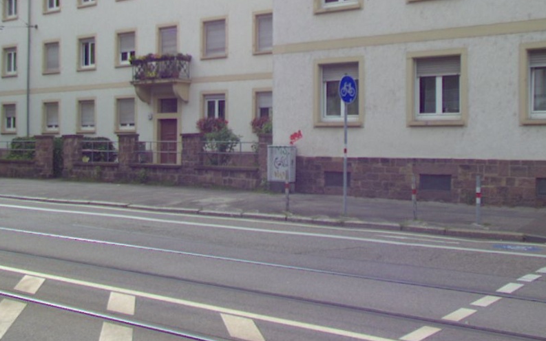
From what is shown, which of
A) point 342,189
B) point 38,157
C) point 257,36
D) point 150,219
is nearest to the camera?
point 150,219

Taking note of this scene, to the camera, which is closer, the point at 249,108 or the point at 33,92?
the point at 249,108

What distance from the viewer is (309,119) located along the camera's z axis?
1870 cm

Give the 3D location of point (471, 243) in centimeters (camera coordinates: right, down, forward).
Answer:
(348, 123, 1244)

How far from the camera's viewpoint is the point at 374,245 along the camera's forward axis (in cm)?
1105

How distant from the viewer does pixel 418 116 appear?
17.1 metres

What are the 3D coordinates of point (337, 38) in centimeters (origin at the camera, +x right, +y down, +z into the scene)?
(170, -338, 1809)

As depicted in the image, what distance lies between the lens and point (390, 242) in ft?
37.6

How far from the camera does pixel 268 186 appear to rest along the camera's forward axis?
19.1 m

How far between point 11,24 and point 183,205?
23.7 meters

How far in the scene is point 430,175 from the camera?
54.9 ft

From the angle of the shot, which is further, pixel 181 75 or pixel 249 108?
pixel 181 75

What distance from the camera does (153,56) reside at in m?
30.1

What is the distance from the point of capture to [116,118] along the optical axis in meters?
31.6

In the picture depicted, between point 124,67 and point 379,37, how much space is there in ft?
55.6

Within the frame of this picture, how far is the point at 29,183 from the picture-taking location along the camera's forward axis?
2549 cm

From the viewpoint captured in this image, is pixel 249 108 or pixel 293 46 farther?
pixel 249 108

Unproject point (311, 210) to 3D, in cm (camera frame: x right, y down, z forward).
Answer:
(88, 89, 1637)

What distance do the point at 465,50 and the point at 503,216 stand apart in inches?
154

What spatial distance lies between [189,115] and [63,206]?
11348 millimetres

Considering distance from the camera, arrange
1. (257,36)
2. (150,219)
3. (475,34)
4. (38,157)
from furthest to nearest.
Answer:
1. (257,36)
2. (38,157)
3. (475,34)
4. (150,219)

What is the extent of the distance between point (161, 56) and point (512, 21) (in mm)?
17873

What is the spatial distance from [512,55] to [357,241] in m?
6.71
